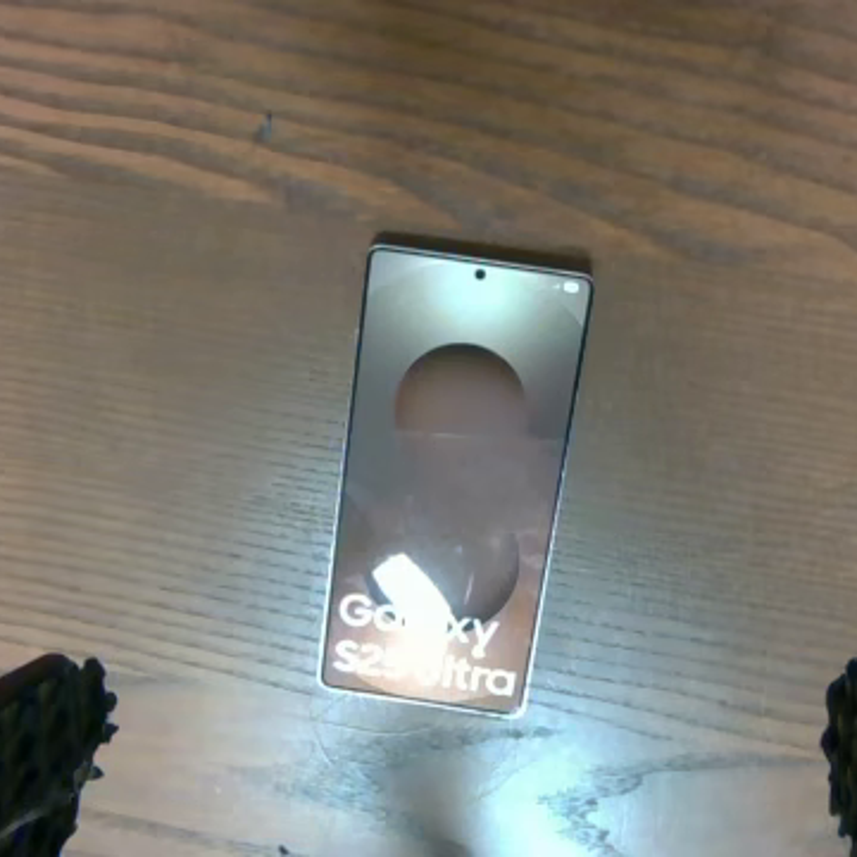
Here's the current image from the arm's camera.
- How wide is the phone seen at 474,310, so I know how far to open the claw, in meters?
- 0.075 meters
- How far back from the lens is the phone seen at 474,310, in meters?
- 0.258 meters
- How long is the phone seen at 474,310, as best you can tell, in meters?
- 0.165 meters
